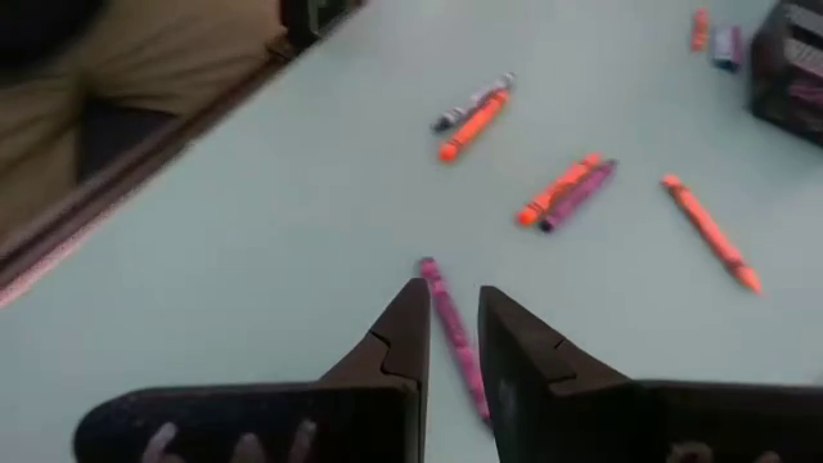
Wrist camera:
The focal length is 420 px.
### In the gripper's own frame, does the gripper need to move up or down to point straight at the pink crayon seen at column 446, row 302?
To aim directly at the pink crayon seen at column 446, row 302, the end effector must shift, in its own frame, down.

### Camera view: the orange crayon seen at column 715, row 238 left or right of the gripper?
From what I can see, right.

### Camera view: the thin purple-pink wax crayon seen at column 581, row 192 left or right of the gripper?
From what I can see, right.

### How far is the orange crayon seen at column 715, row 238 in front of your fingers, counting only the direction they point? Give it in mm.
About 155 millimetres along the axis.

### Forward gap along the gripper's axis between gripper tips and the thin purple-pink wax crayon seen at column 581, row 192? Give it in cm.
16.0 centimetres in the pointing direction.

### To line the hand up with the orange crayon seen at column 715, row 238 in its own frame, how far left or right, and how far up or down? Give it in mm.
Go 181 millimetres to the right and 41 millimetres down.

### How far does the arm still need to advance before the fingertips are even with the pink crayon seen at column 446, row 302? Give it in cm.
Around 7.7 centimetres to go.

